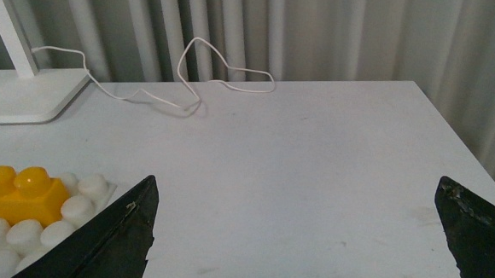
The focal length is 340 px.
side shift to align with the yellow block ... 215 millimetres left.
the yellow block approach depth from fingertips ... 140 millimetres.
wrist-cam vertical offset from the tool axis to the yellow block ... 144 millimetres down.
